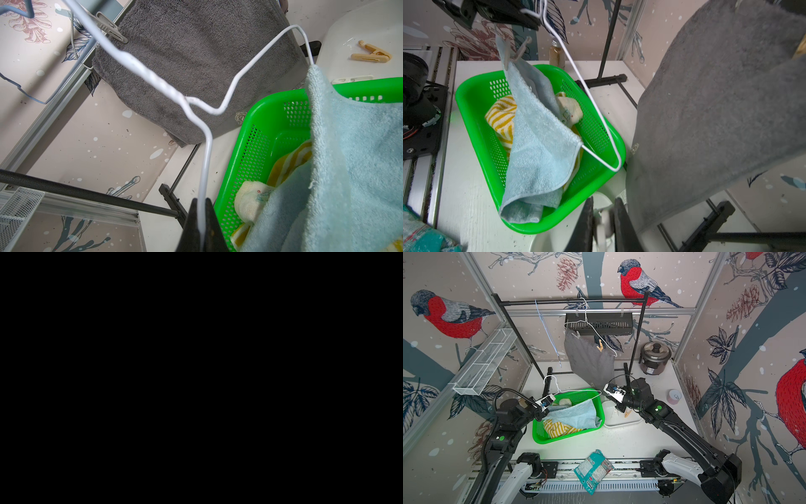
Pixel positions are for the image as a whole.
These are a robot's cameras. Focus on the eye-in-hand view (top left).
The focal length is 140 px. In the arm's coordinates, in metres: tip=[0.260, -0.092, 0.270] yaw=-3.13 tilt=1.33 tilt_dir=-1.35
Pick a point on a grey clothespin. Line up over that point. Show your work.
Grey clothespin: at (111, 29)
Where the gripper would land: (280, 234)
Gap right in the image ≈ -0.105 m
Gap up in the image ≈ 0.275 m
Image right, in the arm's axes = (cos(yaw), sin(yaw)) = (cos(-3.13), sin(-3.13)) = (-1.000, -0.012)
Image up, in the arm's axes = (-sin(yaw), cos(yaw)) = (0.012, -1.000)
Move = gap right × image right + gap up × image up = -0.105 × (-1.000, -0.012) + 0.275 × (0.012, -1.000) = (0.108, -0.274) m
New position = tip + move = (0.260, -0.092) + (0.108, -0.274) = (0.368, -0.366) m
Distance to move = √(0.108² + (-0.274)²) = 0.295 m
Lined up before the move (within 0.02 m)? 0.295 ≥ 0.02, so no
